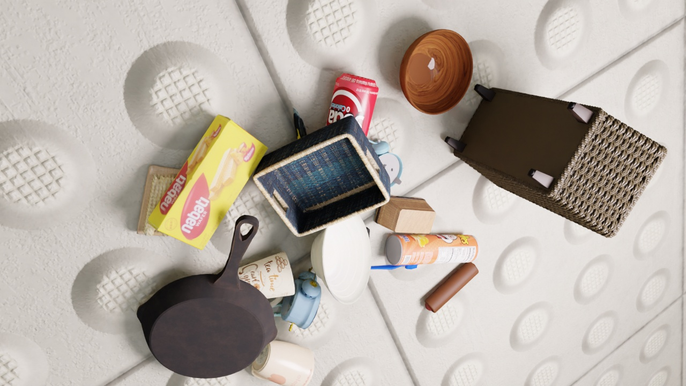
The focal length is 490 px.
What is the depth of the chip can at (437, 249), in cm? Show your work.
Edges: (384, 249), (478, 249)
Actual size across the view ≈ 20.2 cm
Apparent size = 478 − 384 = 94 px
Distance from the camera = focal length × actual size / apparent size = 490 × 20.2 / 94 = 105.3 cm
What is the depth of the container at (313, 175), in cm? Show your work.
Edges: (271, 206), (377, 156)
Actual size across the view ≈ 19.6 cm
Apparent size = √((377 − 271)² + (206 − 156)²) = 117 px
Distance from the camera = focal length × actual size / apparent size = 490 × 19.6 / 117 = 82.1 cm
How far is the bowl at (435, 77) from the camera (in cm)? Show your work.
Edges: (435, 29), (435, 114)
Actual size across the view ≈ 15.3 cm
Apparent size = 114 − 29 = 85 px
Distance from the camera = focal length × actual size / apparent size = 490 × 15.3 / 85 = 88.2 cm
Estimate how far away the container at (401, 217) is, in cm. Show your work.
Edges: (376, 213), (435, 217)
Actual size across the view ≈ 12.0 cm
Apparent size = √((435 − 376)² + (217 − 213)²) = 59 px
Distance from the camera = focal length × actual size / apparent size = 490 × 12.0 / 59 = 99.7 cm
